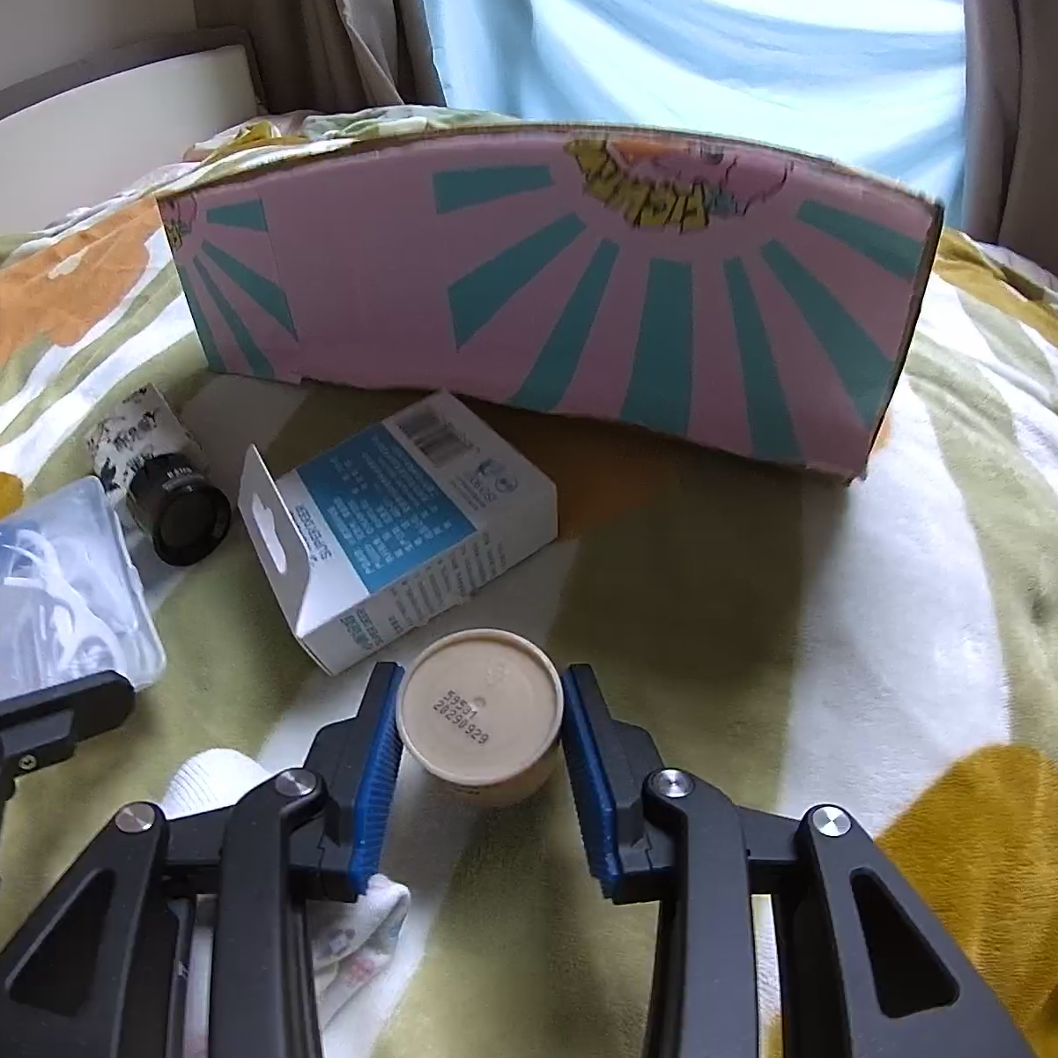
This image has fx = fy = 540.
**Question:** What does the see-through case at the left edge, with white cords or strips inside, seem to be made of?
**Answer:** It seems to be made of clear plastic.

**Question:** How wide is the round beige tub located at 479,710, so I know how far to open the claw?
**Answer:** 3.4 cm

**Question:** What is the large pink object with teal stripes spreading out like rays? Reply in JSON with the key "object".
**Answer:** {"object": "box"}

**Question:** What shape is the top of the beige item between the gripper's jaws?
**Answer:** Round, like a disc

